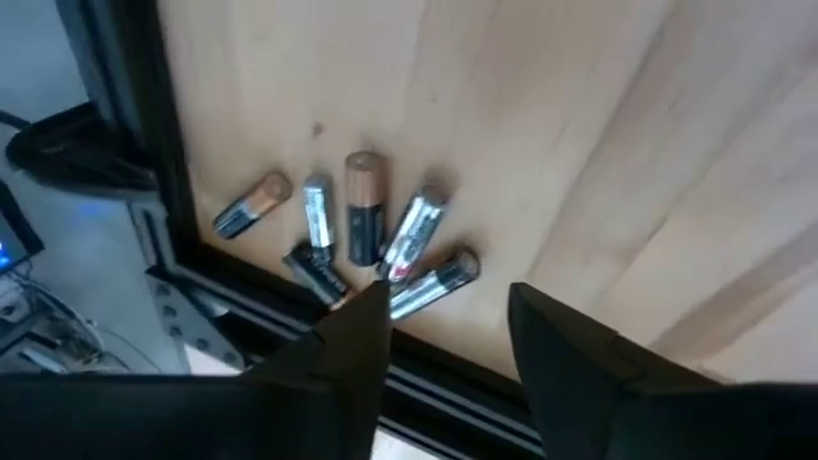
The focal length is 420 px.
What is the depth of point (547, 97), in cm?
12.1
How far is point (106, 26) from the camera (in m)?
0.14
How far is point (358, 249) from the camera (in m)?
0.17
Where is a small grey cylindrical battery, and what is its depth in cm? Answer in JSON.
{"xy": [422, 217], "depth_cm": 14.9}
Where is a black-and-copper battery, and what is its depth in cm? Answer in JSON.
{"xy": [271, 192], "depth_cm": 17.5}
